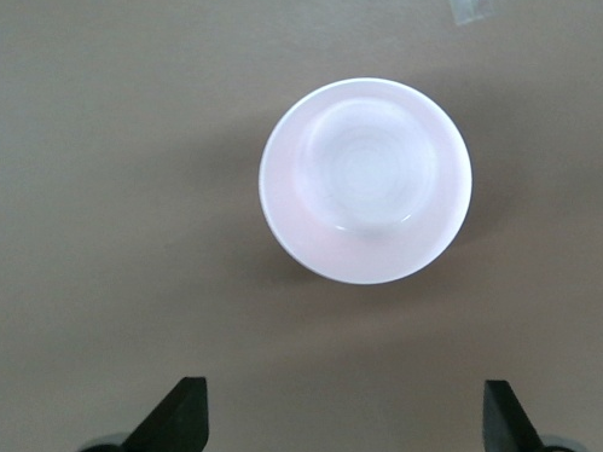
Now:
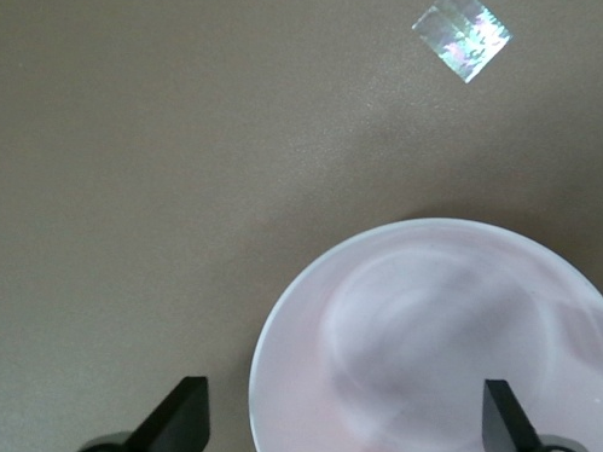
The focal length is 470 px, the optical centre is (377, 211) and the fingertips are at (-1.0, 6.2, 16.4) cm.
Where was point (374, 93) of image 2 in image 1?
[401, 1]
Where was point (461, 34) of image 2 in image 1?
out of view
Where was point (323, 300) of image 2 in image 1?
[315, 112]
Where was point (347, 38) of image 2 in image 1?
out of view
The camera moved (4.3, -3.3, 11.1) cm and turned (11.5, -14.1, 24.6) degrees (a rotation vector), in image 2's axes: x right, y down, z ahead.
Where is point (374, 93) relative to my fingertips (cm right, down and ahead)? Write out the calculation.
Match in image 1: (401, 1)
Lens distortion: small
Without the rotation = (401, 1) rotated by (-11.5, 14.1, -24.6) degrees = (444, 86)
Disparity in x = 444 − 374 = 70 px
Pixels from centre = 444 − 377 = 67 px
Depth = (focal length × move right − pixels from centre × move ahead) ÷ disparity = (470 × 4.3 − 67 × 11.1) ÷ 70 = (2021 − 743.7) ÷ 70 = 1277.3 ÷ 70 = 18.2 cm
Right of the camera = (x − centre x) × depth ÷ focal length = (374 − 377) × 18.2 ÷ 470 = -0.1 cm
Down from the camera = (y − centre y) × depth ÷ focal length = (93 − 211) × 18.2 ÷ 470 = -4.6 cm
Offset = (right, down, depth) − fingertips = (-0.1, -4.6, 18.2) − (-1.0, 6.2, 16.4) = (0.9, -10.8, 1.8) cm
Between the fingers? no
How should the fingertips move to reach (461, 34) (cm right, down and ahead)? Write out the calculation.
Match in image 1: out of view, so can't triangulate
Estimated depth ≈ 17.1 cm
Right of the camera = (x − centre x) × depth ÷ focal length = (461 − 377) × 17.1 ÷ 470 = 3.1 cm
Down from the camera = (y − centre y) × depth ÷ focal length = (34 − 211) × 17.1 ÷ 470 = -6.4 cm
Offset = (right, down, depth) − fingertips = (3.1, -6.4, 17.1) − (-1.0, 6.2, 16.4) = (4.1, -12.6, 0.7) cm
Between the fingers? no
